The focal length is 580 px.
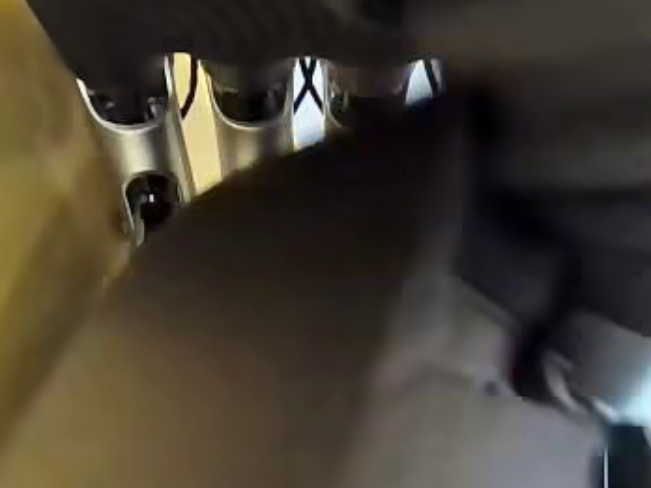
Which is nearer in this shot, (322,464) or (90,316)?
(322,464)

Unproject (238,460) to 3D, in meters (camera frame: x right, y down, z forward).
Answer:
(-0.010, 0.026, 0.066)

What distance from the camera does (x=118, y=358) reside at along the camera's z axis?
82 mm

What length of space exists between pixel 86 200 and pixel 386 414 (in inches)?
4.30

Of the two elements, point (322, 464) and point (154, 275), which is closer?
point (322, 464)

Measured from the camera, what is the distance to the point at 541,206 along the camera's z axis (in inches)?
2.83

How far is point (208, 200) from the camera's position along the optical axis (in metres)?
0.09

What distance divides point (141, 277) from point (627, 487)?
7.8 cm

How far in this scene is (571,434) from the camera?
81mm

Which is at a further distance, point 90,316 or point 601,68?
point 90,316

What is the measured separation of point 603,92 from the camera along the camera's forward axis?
5.8 centimetres

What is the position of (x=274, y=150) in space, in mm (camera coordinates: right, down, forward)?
(-9, -17, 110)

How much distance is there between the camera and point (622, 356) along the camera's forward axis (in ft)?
0.26

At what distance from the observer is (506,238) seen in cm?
7.5

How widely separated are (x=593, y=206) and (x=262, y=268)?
0.134ft

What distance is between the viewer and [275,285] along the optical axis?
7.8cm

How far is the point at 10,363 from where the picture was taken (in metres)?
0.12

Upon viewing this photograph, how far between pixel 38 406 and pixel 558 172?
0.08m

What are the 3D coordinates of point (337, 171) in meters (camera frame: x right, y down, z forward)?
(0.002, -0.010, 0.085)

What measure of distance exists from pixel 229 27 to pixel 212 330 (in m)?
0.04

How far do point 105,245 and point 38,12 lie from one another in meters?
0.07
